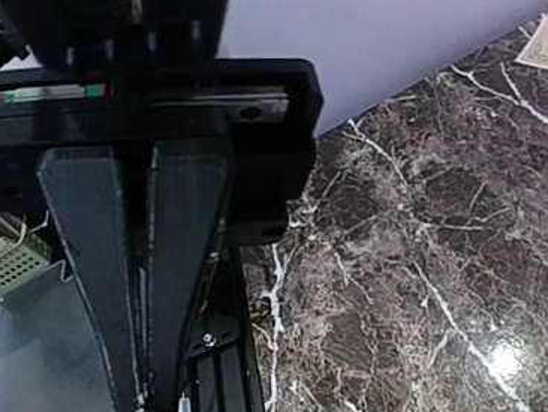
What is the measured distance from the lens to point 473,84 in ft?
2.005

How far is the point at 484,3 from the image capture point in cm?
65.2

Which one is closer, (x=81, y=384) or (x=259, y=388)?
(x=259, y=388)

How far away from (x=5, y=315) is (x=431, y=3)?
0.819 m

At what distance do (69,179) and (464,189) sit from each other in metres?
0.476

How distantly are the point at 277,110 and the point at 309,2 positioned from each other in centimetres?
53.2

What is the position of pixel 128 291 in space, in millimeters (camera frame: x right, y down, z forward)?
(-32, 19, 110)

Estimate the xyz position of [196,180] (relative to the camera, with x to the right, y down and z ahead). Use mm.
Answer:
(-18, -6, 117)

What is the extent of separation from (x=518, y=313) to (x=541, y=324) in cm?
2.3

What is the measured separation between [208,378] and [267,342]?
7.1cm

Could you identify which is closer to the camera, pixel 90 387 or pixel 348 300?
pixel 348 300

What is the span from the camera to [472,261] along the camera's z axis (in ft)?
1.503

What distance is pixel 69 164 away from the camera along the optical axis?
111mm

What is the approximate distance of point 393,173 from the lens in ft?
1.914

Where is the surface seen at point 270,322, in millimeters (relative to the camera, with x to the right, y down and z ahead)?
(-3, 120, 523)

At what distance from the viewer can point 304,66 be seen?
0.137 m

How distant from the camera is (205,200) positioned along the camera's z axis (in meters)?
0.117

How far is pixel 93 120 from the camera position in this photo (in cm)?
11.7

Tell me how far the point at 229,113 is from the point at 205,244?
38 millimetres

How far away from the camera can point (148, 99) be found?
0.124m

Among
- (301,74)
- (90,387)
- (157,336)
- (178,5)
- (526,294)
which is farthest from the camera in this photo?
(90,387)

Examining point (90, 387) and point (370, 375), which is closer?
point (370, 375)

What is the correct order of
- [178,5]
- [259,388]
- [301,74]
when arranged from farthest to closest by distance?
[259,388], [301,74], [178,5]
